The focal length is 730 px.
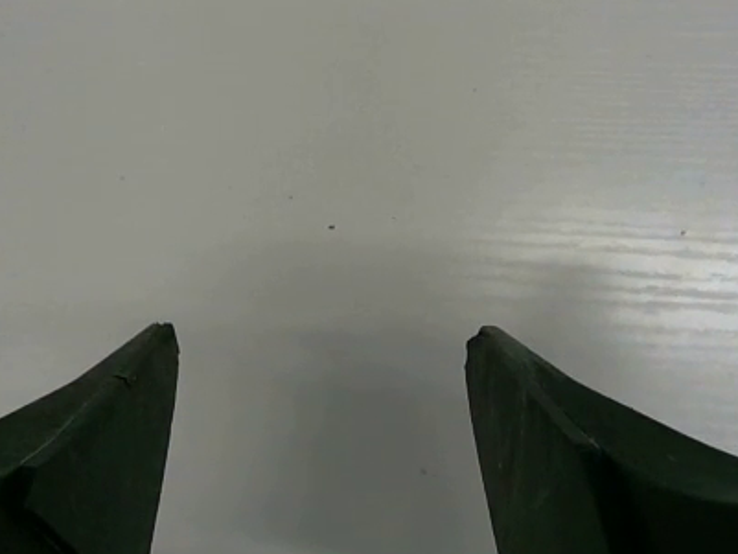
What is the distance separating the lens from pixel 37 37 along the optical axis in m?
0.291

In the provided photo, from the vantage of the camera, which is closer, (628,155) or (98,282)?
(628,155)

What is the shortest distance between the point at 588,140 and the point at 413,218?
0.062 meters

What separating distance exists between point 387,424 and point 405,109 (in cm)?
10.7

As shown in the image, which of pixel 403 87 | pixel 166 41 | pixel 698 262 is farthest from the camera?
pixel 166 41

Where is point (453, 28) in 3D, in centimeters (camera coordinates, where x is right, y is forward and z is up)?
(2.9, 24.7, 8.6)

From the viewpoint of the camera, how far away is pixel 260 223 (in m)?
0.261

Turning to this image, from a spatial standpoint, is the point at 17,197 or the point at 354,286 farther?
the point at 17,197

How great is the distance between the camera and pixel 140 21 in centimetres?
27.9

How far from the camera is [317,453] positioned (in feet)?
0.826

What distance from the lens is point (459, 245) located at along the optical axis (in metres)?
0.243

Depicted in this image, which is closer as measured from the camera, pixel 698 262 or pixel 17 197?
pixel 698 262

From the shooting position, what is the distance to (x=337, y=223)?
0.253 m

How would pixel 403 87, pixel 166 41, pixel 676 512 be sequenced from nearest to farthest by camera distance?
pixel 676 512 → pixel 403 87 → pixel 166 41

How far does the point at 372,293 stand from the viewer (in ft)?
0.816

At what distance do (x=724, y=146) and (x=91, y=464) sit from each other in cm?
20.5

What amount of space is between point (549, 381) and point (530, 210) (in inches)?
5.25

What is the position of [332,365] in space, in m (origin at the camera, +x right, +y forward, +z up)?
(-0.013, 0.251, -0.030)

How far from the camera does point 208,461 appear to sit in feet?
0.860

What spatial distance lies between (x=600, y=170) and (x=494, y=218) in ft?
0.120

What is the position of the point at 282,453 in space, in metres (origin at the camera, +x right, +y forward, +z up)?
(-0.030, 0.255, -0.061)

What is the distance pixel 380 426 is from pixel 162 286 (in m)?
0.096

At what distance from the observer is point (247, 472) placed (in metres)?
0.258
